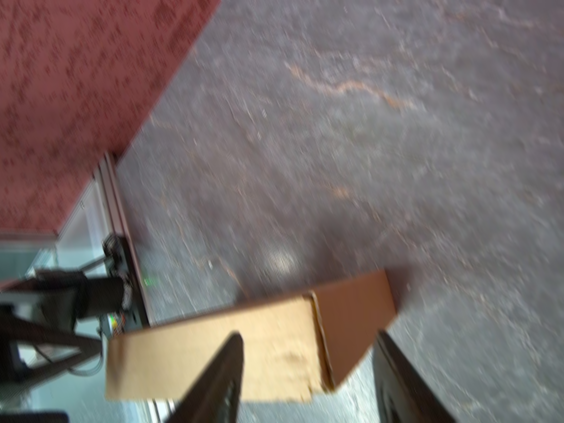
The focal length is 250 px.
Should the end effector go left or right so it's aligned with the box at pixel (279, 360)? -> left
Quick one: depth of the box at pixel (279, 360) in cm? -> 12.2
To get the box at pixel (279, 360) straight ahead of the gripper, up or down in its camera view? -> down
